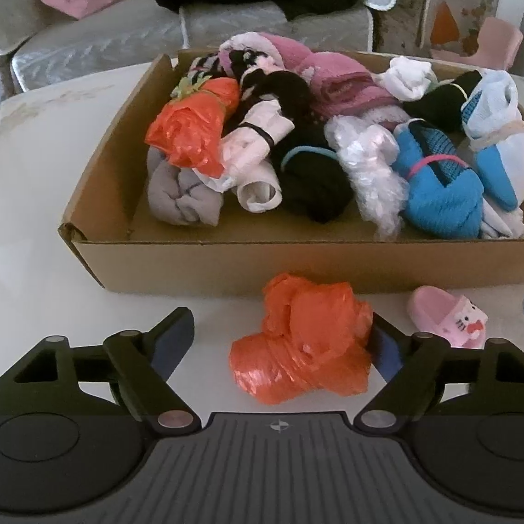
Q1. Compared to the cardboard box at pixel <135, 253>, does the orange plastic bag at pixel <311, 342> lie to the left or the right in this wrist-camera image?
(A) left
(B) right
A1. B

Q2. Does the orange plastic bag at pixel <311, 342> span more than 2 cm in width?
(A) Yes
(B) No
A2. A

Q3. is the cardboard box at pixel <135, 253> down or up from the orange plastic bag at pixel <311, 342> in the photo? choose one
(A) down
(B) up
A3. B

